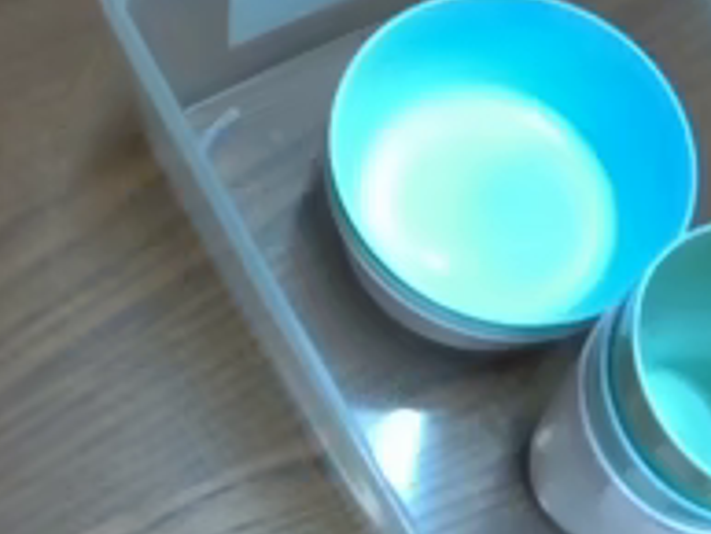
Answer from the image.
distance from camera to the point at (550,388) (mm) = 429
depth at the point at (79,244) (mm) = 428
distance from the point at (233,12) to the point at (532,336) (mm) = 152
